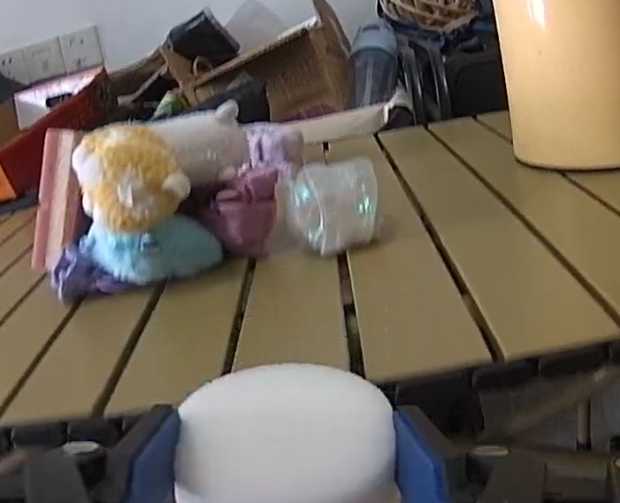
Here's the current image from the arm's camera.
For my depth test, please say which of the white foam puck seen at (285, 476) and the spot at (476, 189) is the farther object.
The spot at (476, 189)
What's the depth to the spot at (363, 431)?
~12.7cm
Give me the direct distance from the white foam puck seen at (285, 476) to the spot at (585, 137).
~43.3cm
